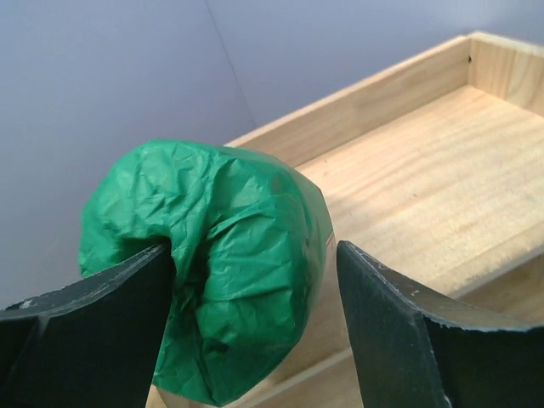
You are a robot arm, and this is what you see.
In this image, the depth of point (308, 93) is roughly 49cm.
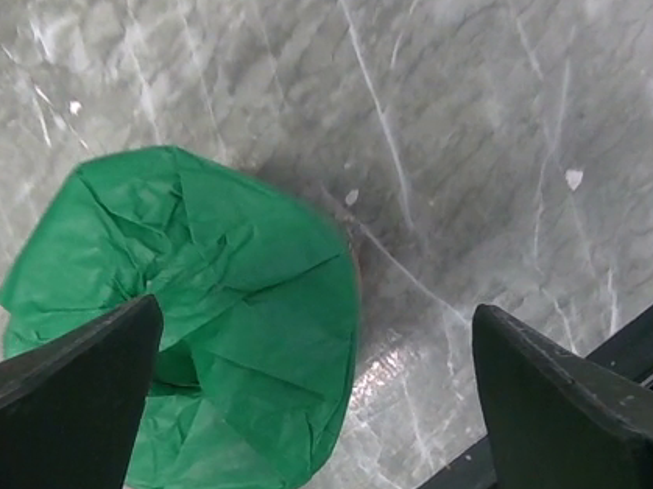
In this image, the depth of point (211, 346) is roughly 19cm.
